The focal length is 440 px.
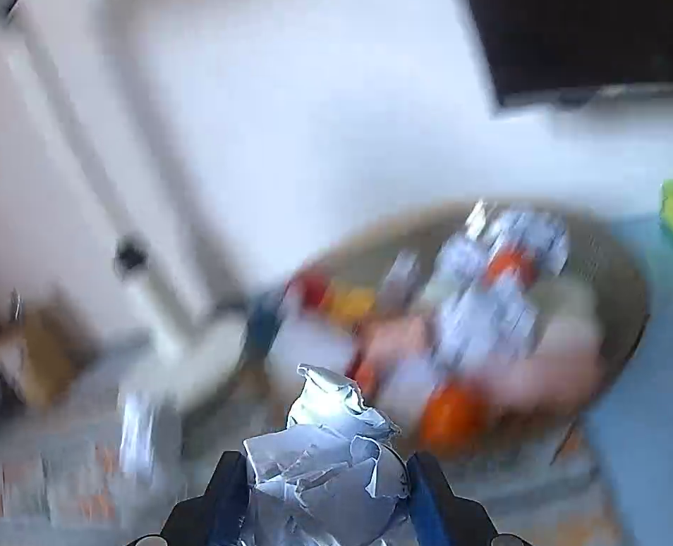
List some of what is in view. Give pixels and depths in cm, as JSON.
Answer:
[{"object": "brown ribbed bowl", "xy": [625, 289], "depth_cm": 22.2}]

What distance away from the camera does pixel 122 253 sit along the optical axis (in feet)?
1.300

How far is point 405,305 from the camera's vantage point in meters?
0.309

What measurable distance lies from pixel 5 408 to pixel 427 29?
0.777 metres

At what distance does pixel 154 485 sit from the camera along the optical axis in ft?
0.969

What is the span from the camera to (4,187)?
0.435 metres

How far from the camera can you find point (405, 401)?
243 mm

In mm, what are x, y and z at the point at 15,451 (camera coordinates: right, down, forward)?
(-420, 212, 416)

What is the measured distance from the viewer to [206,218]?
455 millimetres

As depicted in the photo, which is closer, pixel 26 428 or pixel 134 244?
pixel 134 244

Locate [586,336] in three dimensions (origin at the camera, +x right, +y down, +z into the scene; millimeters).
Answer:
(143, 31, 217)

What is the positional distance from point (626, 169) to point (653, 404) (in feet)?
0.941

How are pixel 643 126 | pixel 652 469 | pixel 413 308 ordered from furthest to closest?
pixel 643 126 → pixel 413 308 → pixel 652 469

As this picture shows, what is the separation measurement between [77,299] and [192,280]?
181 mm

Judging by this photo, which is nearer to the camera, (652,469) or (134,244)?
(652,469)

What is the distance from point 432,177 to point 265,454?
363mm

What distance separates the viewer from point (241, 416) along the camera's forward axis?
0.338 meters

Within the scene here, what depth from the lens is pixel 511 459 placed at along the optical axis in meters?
0.220
